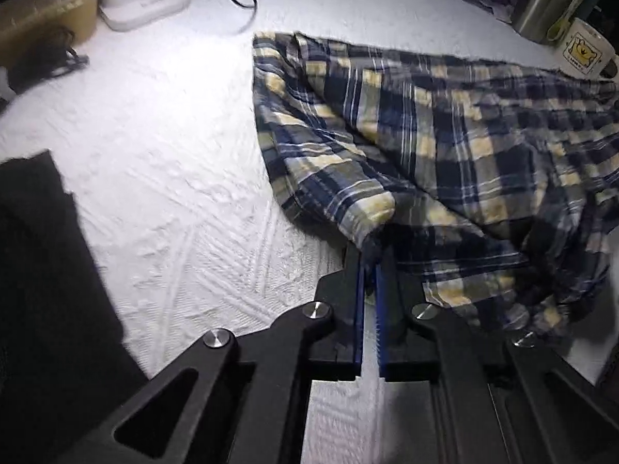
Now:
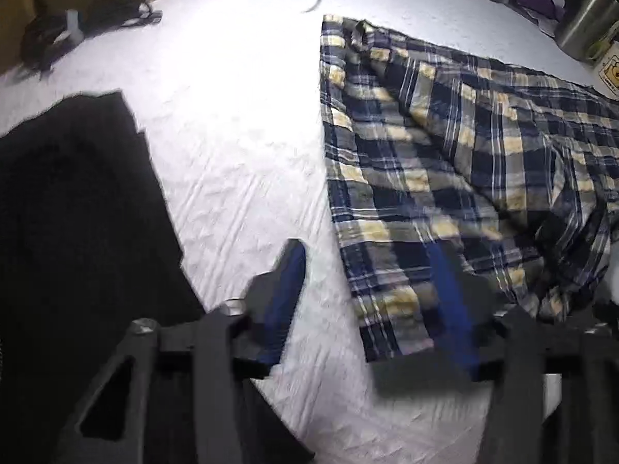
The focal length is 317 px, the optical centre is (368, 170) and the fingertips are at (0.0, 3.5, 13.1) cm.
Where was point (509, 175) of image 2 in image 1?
[482, 183]
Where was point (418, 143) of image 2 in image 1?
[373, 160]
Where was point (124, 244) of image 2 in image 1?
[63, 325]
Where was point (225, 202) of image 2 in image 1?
[161, 264]
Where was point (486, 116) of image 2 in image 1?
[447, 119]
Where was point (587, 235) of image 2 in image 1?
[581, 236]
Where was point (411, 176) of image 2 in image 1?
[368, 202]
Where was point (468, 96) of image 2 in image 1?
[423, 101]
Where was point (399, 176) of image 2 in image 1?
[355, 204]
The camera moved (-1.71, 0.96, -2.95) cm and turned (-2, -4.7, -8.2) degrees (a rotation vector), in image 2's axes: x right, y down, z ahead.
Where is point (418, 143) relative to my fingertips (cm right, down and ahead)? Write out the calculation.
Same point in image 1: (373, 160)
Lens distortion: too large to triangulate
Estimated depth ≈ 22.9 cm
Right of the camera = (x − centre x) × depth ÷ focal length = (418 − 368) × 22.9 ÷ 317 = 3.6 cm
Down from the camera = (y − centre y) × depth ÷ focal length = (143 − 170) × 22.9 ÷ 317 = -2.0 cm
Offset = (right, down, depth) − fingertips = (3.6, -2.0, 22.9) − (0.0, 3.5, 13.1) = (3.6, -5.5, 9.8) cm
Between the fingers? no
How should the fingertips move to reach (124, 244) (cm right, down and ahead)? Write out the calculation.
Same point in image 1: (63, 325)
Lens distortion: too large to triangulate
Estimated depth ≈ 12.5 cm
Right of the camera ≈ -12.7 cm
Down from the camera ≈ 3.9 cm
Offset = (right, down, depth) − fingertips = (-12.7, 3.9, 12.5) − (0.0, 3.5, 13.1) = (-12.7, 0.4, -0.6) cm
Between the fingers? no
